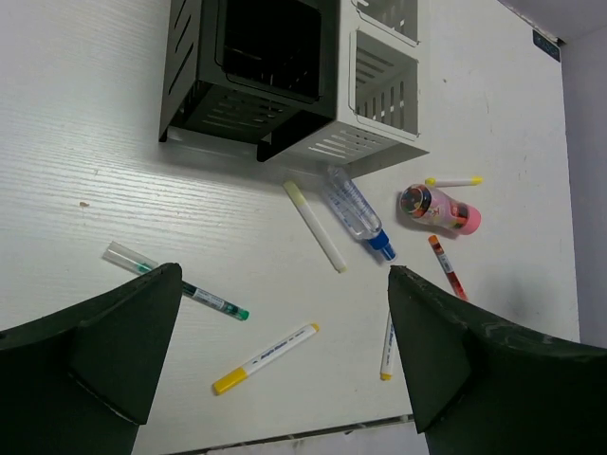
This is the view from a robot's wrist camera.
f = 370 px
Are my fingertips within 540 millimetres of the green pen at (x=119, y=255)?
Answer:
yes
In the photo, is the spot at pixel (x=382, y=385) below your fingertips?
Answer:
yes
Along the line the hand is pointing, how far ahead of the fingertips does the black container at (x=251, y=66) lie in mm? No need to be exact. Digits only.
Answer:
252
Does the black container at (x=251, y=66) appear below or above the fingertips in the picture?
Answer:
above
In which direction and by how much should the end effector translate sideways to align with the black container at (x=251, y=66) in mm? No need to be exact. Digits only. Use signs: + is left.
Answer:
38
